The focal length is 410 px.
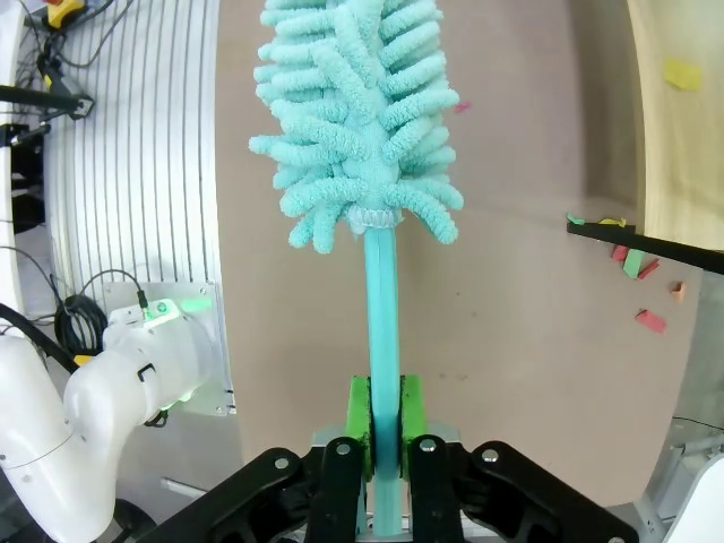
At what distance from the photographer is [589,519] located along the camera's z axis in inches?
2.80

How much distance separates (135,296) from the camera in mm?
638

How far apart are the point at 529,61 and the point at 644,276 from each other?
0.272 m

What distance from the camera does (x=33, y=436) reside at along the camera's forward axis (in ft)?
0.971

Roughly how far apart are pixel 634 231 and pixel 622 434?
10.60 inches

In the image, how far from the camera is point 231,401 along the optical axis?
0.659 metres

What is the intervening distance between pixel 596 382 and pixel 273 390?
1.310 ft

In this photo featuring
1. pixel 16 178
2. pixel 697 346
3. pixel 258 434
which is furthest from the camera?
pixel 697 346

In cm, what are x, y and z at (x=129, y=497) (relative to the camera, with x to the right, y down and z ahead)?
(-126.9, 118.1, 176.4)

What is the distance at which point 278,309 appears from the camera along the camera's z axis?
46.5 cm

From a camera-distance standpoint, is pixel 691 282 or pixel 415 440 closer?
pixel 415 440

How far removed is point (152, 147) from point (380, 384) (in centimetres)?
64.2

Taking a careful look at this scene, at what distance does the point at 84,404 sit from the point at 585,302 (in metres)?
0.600

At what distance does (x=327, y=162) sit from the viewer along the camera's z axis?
0.116m

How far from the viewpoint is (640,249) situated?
244 mm

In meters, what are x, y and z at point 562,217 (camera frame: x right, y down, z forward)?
(0.215, -0.068, 0.397)

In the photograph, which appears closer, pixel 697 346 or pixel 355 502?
pixel 355 502

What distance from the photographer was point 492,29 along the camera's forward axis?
36.6cm

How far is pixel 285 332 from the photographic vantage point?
47.0 cm

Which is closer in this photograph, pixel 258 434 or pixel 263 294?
pixel 263 294

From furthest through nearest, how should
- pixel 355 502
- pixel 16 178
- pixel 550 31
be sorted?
pixel 16 178 → pixel 550 31 → pixel 355 502

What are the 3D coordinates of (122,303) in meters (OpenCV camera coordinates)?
(-0.429, 0.040, 0.649)

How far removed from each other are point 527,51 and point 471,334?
319 mm
